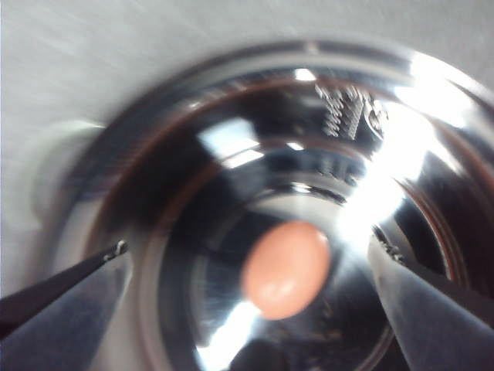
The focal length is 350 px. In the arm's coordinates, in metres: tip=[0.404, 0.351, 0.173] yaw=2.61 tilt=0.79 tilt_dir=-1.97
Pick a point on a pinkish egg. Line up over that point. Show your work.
Pinkish egg: at (285, 269)
Where the gripper would land: (266, 276)
Error right in the image ≈ 0.011 m
Error up in the image ≈ 0.003 m
Image right, in the arm's axes = (cos(yaw), sin(yaw)) = (cos(2.61), sin(2.61)) = (-0.862, 0.507)
Image up, in the arm's axes = (-sin(yaw), cos(yaw)) = (-0.507, -0.862)
Move = error right × image right + error up × image up = 0.011 × (-0.862, 0.507) + 0.003 × (-0.507, -0.862) = (-0.011, 0.003) m
Goal = tip + move = (0.404, 0.351) + (-0.011, 0.003) = (0.393, 0.354) m
Length of the move = √((-0.011)² + 0.003²) = 0.011 m
Lined up before the move (within 0.02 m)? 0.011 < 0.02, so yes
